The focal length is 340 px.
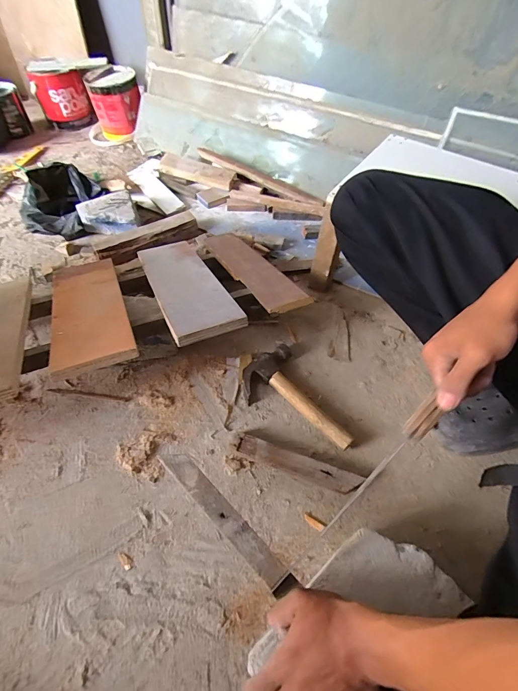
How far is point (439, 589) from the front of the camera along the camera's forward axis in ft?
1.30

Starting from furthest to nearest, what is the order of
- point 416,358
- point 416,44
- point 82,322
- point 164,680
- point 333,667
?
1. point 416,44
2. point 416,358
3. point 82,322
4. point 164,680
5. point 333,667

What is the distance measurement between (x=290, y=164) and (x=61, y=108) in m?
0.75

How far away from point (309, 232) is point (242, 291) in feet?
1.07

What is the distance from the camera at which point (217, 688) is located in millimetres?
389

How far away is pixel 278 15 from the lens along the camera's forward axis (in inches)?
35.53

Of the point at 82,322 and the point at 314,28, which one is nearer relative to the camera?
the point at 82,322

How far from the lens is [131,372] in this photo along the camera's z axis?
61.9 centimetres

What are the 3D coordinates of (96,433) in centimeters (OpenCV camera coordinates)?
(-26.2, 14.1, 55.4)

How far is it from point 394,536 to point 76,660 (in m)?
0.42

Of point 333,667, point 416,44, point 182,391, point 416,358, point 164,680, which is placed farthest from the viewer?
point 416,44

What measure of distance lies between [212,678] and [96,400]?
0.41 metres

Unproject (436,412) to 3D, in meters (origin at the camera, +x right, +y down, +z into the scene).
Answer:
(0.176, 0.066, 0.340)

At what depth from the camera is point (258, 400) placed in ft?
1.97

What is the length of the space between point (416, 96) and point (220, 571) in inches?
41.53

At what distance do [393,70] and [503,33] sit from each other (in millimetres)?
214

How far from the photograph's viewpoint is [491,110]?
2.511 ft

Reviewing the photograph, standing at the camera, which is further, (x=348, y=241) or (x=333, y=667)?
(x=348, y=241)

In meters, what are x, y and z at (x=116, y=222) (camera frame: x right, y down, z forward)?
(-0.324, -0.280, 0.782)

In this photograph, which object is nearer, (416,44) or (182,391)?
(182,391)

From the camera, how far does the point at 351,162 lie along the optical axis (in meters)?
0.92

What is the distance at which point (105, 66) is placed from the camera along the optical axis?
1037 mm

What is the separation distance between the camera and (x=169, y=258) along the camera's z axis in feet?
2.37
